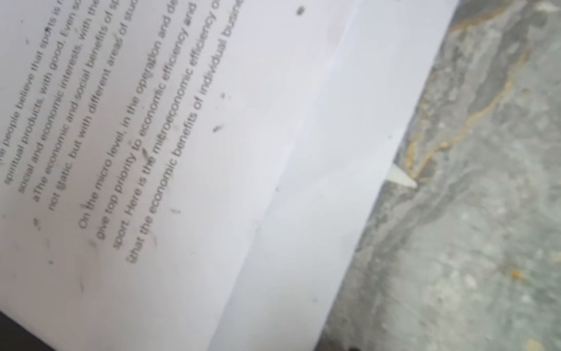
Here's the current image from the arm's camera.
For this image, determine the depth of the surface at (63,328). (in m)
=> 0.100 metres
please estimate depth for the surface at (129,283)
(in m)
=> 0.099 metres
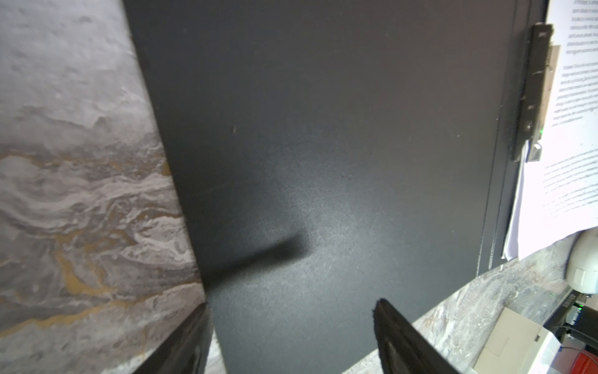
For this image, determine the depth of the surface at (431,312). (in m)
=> 0.187 metres
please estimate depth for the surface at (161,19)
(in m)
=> 0.069 metres
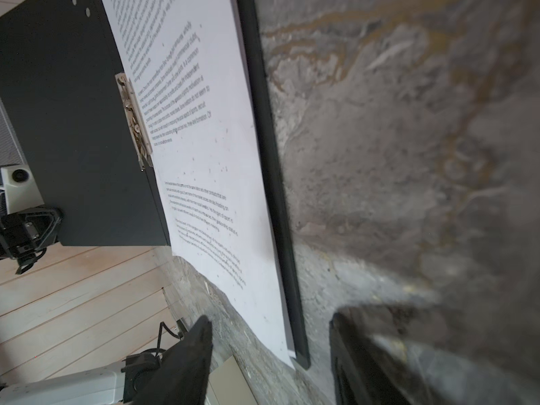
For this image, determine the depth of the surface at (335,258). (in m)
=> 0.086 metres
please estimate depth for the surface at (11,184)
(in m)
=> 0.365 metres
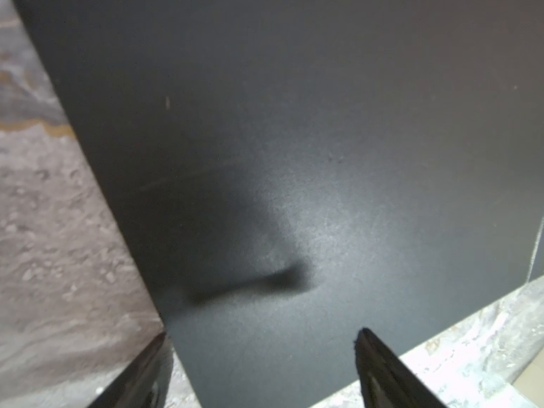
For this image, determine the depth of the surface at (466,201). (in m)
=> 0.129 metres
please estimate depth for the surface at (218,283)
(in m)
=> 0.092 metres
